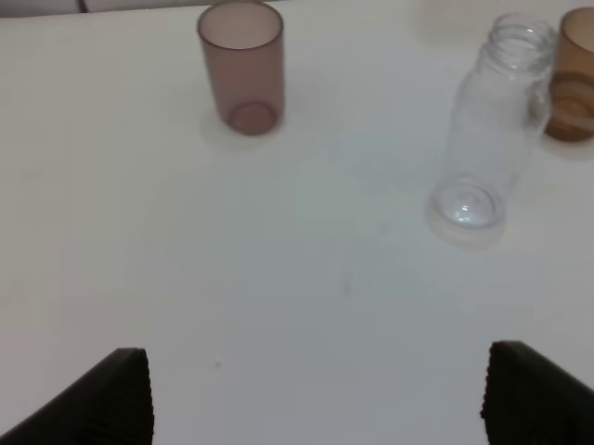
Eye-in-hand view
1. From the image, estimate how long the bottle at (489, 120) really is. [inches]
6.7 inches
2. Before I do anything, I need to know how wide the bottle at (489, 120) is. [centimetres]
6.1 centimetres
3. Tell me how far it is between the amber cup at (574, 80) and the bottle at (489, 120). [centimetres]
14.1 centimetres
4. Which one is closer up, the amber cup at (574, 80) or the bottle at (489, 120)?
The bottle
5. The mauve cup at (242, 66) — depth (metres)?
0.456 metres
